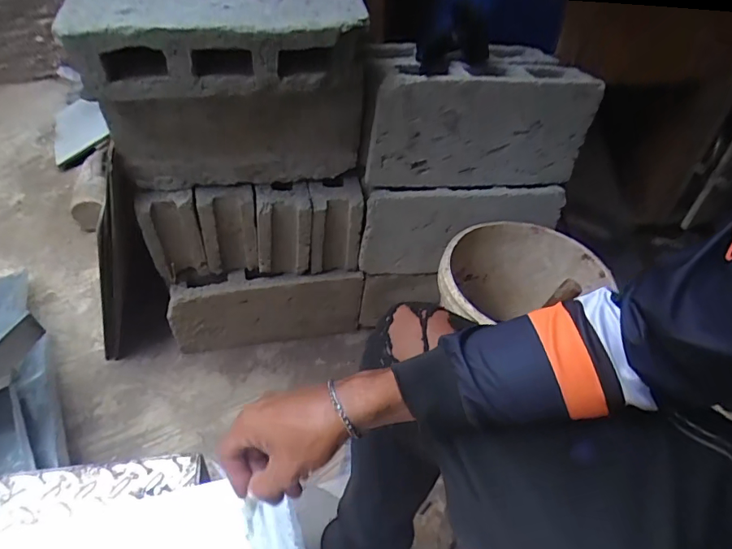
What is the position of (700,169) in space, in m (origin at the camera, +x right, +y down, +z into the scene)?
(0.944, -0.297, 1.355)

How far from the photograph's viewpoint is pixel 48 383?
90.4 cm

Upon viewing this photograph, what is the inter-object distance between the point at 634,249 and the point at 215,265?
1.302 metres

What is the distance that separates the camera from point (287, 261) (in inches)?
38.04

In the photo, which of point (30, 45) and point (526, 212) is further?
point (30, 45)

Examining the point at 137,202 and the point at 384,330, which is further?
the point at 137,202

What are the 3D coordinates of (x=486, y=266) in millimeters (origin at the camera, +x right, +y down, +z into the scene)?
(254, -16, 1015)

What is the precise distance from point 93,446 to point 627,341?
2.996 ft

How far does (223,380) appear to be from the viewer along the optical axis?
3.393 ft

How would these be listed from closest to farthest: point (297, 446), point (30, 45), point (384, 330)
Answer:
point (297, 446) → point (384, 330) → point (30, 45)

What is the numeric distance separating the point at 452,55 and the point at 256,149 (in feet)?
1.264

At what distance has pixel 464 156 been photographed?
88.7 cm

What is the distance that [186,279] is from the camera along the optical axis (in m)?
0.970

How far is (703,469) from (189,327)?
2.950ft

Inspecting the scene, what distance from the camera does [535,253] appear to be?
96.5cm

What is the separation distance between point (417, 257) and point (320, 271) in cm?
20.7

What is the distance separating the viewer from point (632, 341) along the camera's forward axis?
35.5 cm

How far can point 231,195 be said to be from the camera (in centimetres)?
85.6

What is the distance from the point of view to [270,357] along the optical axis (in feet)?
3.529

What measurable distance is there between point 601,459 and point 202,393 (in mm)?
815

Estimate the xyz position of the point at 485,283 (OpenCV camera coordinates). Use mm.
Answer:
(255, 20, 1026)

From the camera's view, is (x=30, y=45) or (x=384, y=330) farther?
(x=30, y=45)

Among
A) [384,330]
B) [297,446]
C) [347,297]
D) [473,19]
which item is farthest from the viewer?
[347,297]
